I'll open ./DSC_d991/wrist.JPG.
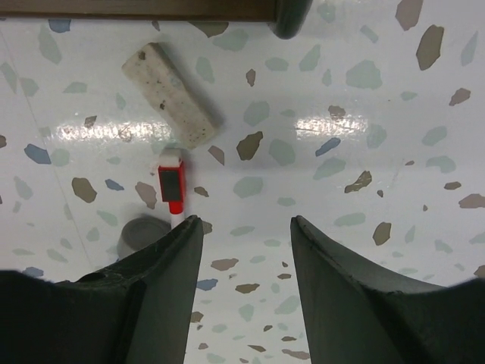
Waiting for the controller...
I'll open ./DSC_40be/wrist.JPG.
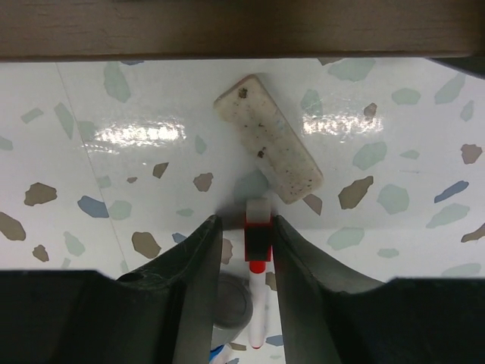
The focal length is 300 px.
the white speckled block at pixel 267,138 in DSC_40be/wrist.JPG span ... 55 millimeters
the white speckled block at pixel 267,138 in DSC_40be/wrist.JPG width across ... 19 millimeters
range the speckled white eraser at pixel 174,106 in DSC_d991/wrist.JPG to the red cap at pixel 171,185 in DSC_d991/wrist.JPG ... 48 millimeters
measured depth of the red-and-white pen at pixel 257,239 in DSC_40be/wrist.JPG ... 143 millimeters
